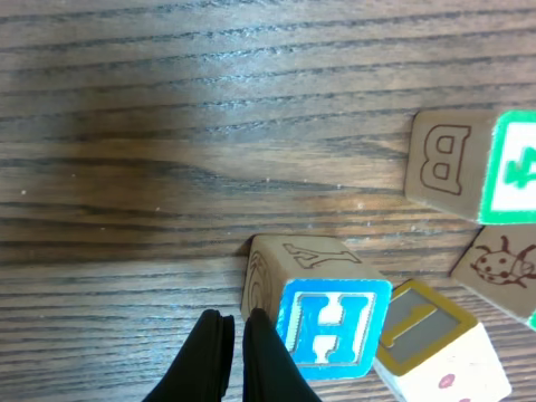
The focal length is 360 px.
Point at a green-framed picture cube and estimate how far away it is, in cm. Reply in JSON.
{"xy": [517, 268], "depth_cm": 11.3}
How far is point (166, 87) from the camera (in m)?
0.101
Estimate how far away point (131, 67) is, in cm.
9.9
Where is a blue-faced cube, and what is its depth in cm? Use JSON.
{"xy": [321, 294], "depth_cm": 9.2}
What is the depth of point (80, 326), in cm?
11.4
